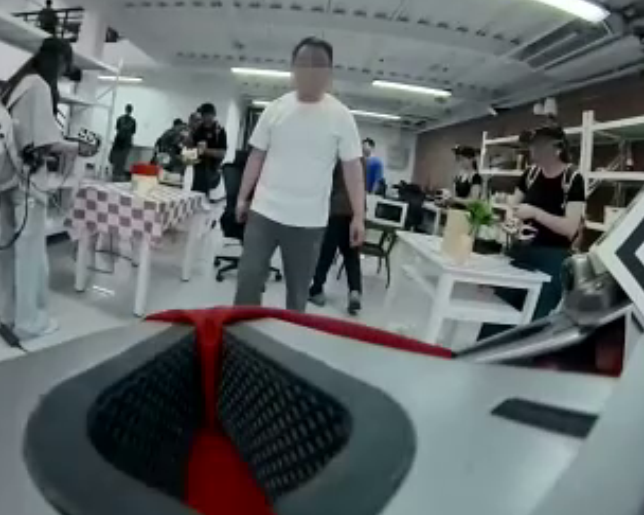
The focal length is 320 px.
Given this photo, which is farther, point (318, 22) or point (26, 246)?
point (318, 22)

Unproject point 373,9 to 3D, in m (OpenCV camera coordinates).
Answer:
(0.731, -2.484, 2.816)

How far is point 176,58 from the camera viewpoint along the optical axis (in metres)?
3.804

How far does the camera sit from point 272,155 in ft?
4.946

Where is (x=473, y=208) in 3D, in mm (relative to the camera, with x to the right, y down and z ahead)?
(673, -187, 1453)

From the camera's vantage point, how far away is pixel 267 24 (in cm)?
297.9

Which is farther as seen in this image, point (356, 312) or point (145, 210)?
point (356, 312)

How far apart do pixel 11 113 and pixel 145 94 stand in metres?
3.957

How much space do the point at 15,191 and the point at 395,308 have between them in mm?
2870

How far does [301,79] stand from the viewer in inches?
53.54

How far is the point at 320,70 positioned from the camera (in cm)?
134.6

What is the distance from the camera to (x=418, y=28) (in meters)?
3.089

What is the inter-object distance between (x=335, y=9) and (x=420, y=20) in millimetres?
941

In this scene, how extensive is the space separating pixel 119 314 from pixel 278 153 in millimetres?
1363

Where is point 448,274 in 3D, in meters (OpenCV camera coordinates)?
(0.547, 0.084, 1.480)

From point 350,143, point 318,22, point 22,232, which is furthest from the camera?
point 318,22

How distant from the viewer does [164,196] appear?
1.828 m

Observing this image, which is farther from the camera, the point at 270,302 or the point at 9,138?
the point at 270,302

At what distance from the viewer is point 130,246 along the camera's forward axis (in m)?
2.723

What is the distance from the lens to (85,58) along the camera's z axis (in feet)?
6.059

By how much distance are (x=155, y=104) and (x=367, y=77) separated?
11.019ft

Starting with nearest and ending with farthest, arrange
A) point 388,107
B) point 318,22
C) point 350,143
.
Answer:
point 350,143
point 318,22
point 388,107

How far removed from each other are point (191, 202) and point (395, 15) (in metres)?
2.919
